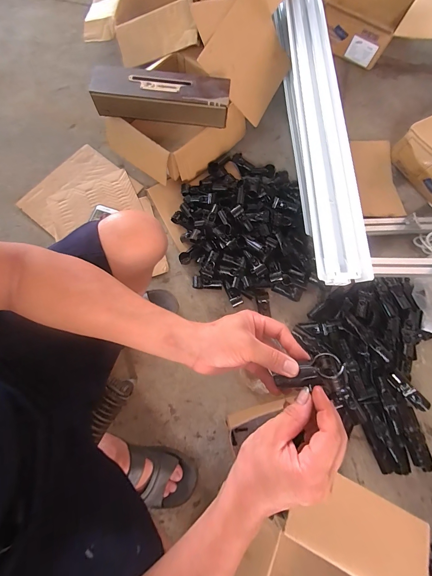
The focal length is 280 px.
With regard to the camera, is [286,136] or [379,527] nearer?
[379,527]

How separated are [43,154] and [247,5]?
833 mm

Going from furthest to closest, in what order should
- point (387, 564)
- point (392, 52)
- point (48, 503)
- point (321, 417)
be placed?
point (392, 52) → point (387, 564) → point (48, 503) → point (321, 417)

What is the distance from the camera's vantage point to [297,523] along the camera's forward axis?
60.3cm

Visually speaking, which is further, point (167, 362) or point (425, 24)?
point (425, 24)

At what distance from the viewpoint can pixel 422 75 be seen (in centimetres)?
104.0

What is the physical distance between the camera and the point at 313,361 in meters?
0.350

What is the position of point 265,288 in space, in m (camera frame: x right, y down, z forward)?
(0.138, -0.007, 0.798)

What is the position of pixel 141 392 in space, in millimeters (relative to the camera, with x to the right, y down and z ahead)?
(-193, 257, 750)

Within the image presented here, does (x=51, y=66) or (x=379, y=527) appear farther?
(x=51, y=66)

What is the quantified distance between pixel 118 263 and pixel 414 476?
863 millimetres

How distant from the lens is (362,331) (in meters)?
0.736

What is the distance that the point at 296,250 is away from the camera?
808 millimetres

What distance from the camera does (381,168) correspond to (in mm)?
927

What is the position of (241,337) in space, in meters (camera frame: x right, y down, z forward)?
(0.029, 0.054, 0.343)

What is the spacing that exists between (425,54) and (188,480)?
1.781m

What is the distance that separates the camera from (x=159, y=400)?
0.751m

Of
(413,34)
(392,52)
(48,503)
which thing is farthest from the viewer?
(392,52)

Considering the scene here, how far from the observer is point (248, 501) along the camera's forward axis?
316 mm

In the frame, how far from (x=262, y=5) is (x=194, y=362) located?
1.107 metres

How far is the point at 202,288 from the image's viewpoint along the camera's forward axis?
802 millimetres

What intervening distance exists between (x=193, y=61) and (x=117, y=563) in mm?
1177

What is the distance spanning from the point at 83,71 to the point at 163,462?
1.331 metres
